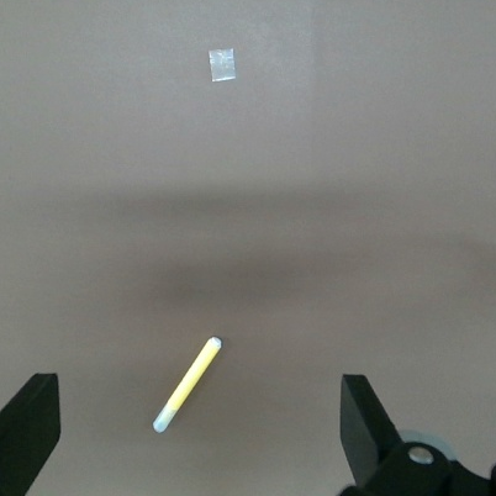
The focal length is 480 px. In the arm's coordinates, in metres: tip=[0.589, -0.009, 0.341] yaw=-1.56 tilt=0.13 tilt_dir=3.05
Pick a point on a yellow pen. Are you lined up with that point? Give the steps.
Yellow pen: at (188, 384)
Spot straight below the gripper: (225, 191)
Offset right in the image ≈ -0.046 m
Offset up in the image ≈ -0.219 m
Image right, in the arm's axes = (cos(yaw), sin(yaw)) = (cos(-1.56), sin(-1.56)) = (0.011, -1.000)
Image up, in the arm's axes = (-sin(yaw), cos(yaw)) = (1.000, 0.011)
Move = offset right · image right + offset up · image up = -0.046 · (0.011, -1.000) + (-0.219) · (1.000, 0.011) = (-0.220, 0.044) m
New position = tip + move = (0.589, -0.009) + (-0.220, 0.044) = (0.369, 0.035) m
Length of the move = √((-0.220)² + 0.044²) = 0.224 m
Lined up (within 0.02 m)? 0.224 ≥ 0.02, so no
